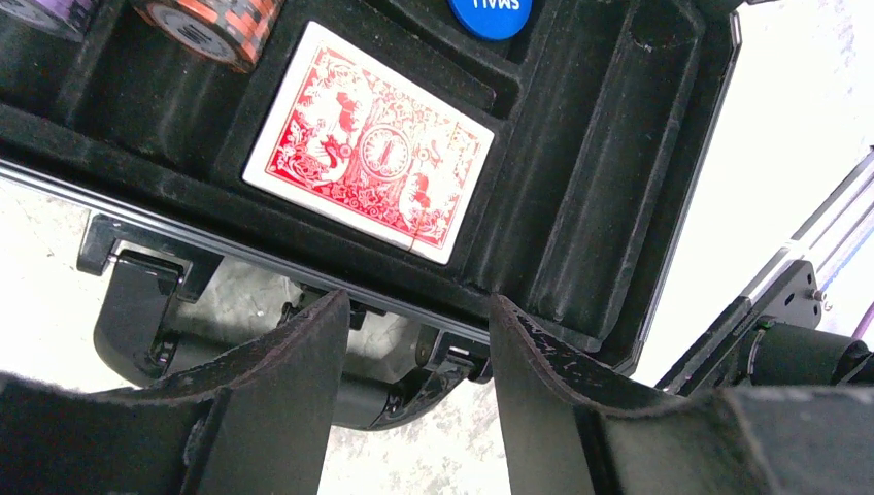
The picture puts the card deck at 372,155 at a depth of 17.8 cm.
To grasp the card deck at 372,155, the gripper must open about 8.9 cm.
